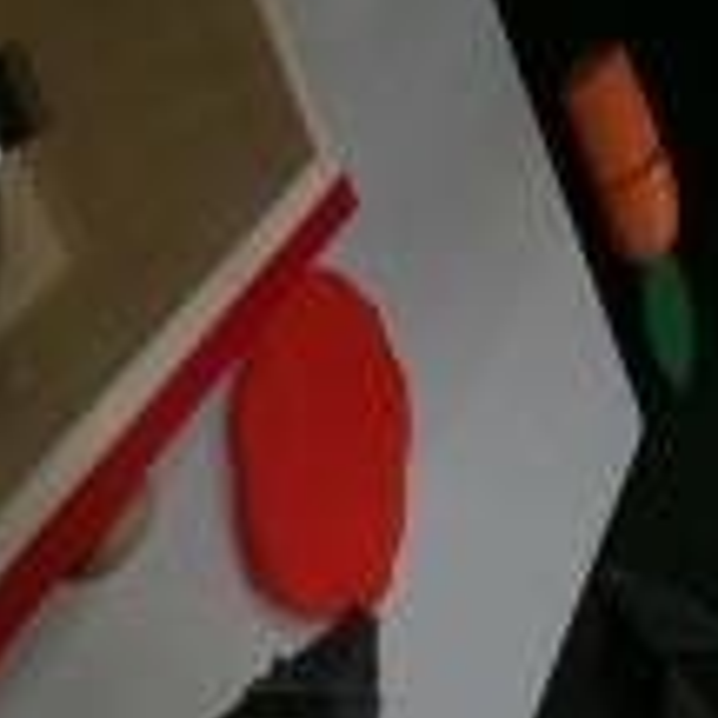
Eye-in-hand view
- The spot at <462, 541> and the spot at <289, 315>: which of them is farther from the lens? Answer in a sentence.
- Ranking the spot at <462, 541> and the spot at <289, 315> by depth, the farther comes out as the spot at <462, 541>.
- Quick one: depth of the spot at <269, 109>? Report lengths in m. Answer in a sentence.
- The camera's distance to the spot at <269, 109> comes out to 0.206 meters.
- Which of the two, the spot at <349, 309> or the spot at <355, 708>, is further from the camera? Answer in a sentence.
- Between the spot at <349, 309> and the spot at <355, 708>, the object deeper in the scene is the spot at <349, 309>.
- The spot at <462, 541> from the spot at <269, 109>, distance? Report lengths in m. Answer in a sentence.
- The spot at <462, 541> and the spot at <269, 109> sit about 0.173 meters from each other.
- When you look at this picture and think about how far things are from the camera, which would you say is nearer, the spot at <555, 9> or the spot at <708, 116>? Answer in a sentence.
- Comparing how far the spot at <555, 9> and the spot at <708, 116> are from the camera, the nearer is the spot at <555, 9>.
